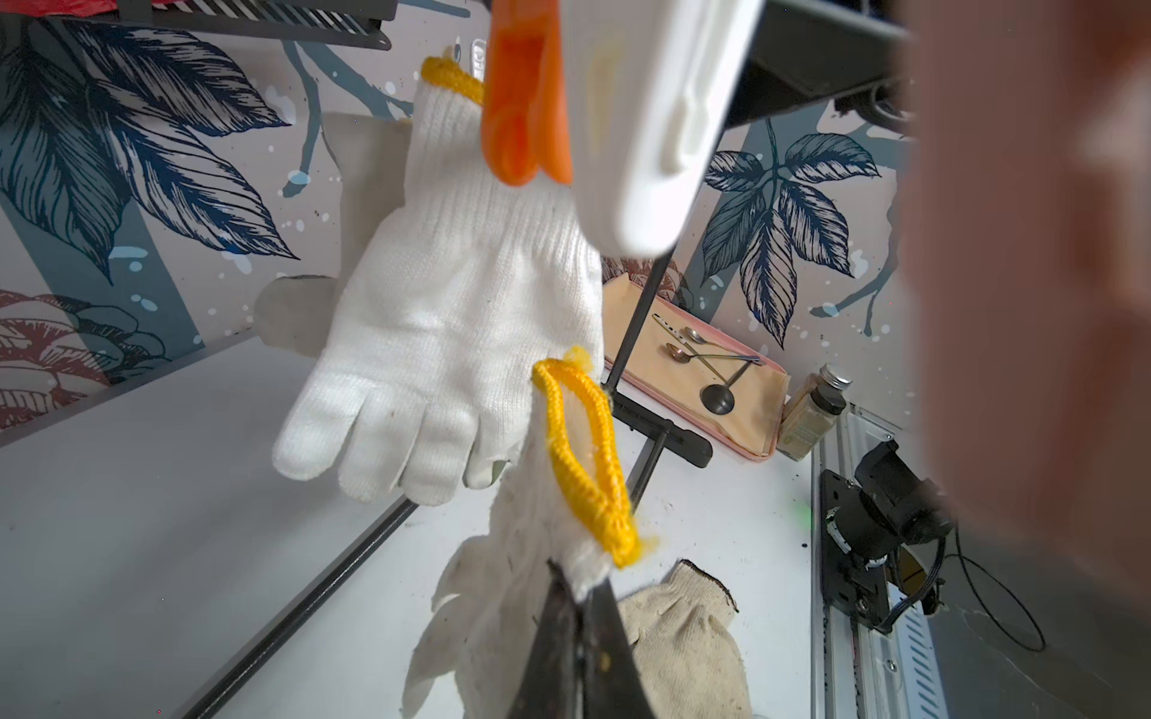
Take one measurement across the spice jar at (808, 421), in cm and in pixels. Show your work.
Physical size ≈ 11.5 cm
Edges: (784, 454), (834, 388)
Size in the image = √((834 - 784)² + (454 - 388)²) = 83 px
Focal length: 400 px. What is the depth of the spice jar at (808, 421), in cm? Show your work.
Depth = focal length × physical size / size in the image = 400 × 11.5 / 83 = 55.4 cm
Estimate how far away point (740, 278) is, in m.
0.752
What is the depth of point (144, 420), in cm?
39.2
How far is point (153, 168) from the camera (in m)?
0.403
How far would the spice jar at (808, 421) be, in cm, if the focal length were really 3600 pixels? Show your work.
Depth = focal length × physical size / size in the image = 3600 × 11.5 / 83 = 498.8 cm
